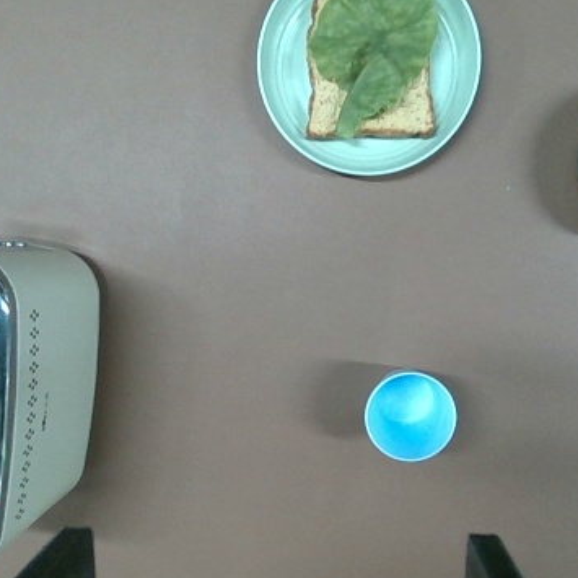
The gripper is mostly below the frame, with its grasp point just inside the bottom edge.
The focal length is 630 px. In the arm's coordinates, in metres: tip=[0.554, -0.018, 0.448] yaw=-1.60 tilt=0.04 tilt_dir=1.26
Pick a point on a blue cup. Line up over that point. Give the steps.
Blue cup: pixel (411, 411)
Spot straight below the gripper: (330, 357)
Error right in the picture ≈ 0.076 m
Error up in the picture ≈ -0.050 m
Picture right, in the arm's axes = (cos(yaw), sin(yaw)) = (cos(-1.60), sin(-1.60)) = (-0.029, -1.000)
Picture up, in the arm's axes = (-sin(yaw), cos(yaw)) = (1.000, -0.029)
Move = error right * picture right + error up * picture up = 0.076 * (-0.029, -1.000) + (-0.050) * (1.000, -0.029) = (-0.052, -0.075) m
Target = tip + move = (0.554, -0.018) + (-0.052, -0.075) = (0.502, -0.093) m
Distance to move = sqrt((-0.052)^2 + (-0.075)^2) = 0.091 m
Already lined up (within 0.02 m)? 0.091 >= 0.02, so no
